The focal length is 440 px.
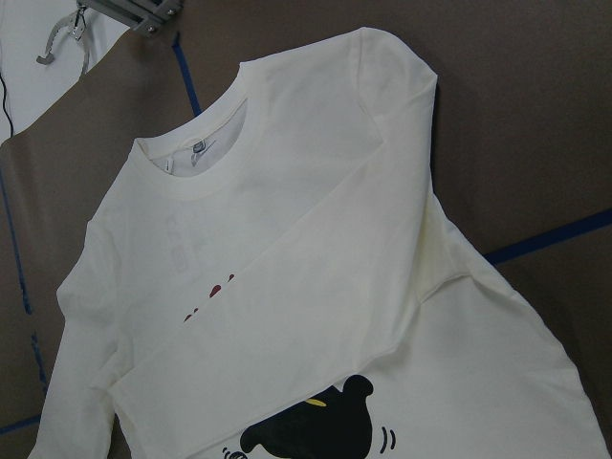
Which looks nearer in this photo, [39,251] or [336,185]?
[336,185]

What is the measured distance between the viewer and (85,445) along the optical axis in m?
0.570

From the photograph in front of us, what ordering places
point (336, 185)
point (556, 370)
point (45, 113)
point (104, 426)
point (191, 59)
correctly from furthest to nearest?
1. point (45, 113)
2. point (104, 426)
3. point (191, 59)
4. point (336, 185)
5. point (556, 370)

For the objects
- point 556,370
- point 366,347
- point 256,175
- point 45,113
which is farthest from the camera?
point 45,113

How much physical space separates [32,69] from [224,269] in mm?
653

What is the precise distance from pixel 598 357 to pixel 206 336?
35.1 centimetres

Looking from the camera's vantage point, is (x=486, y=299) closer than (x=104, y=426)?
Yes

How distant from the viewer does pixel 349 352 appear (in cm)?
38.7

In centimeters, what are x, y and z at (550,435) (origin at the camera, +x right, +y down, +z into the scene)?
(17.3, 14.8, 31.3)

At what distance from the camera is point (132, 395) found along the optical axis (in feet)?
1.727

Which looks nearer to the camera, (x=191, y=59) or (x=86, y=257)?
(x=191, y=59)

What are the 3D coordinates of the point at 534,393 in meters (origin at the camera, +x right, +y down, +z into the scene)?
(0.164, 0.120, 0.319)

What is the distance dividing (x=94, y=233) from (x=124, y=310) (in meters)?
0.111

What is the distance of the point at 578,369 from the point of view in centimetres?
30.8

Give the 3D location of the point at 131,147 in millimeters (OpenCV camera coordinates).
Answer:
(-214, -98, 539)

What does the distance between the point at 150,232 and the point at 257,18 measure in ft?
0.871

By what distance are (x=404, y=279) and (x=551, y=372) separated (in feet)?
0.395

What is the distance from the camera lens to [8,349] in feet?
2.189

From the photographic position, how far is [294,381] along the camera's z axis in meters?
0.416

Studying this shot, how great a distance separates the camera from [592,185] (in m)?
0.306

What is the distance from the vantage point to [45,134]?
0.627 metres

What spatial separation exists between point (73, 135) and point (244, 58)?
29.1 cm

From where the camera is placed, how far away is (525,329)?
1.056 ft
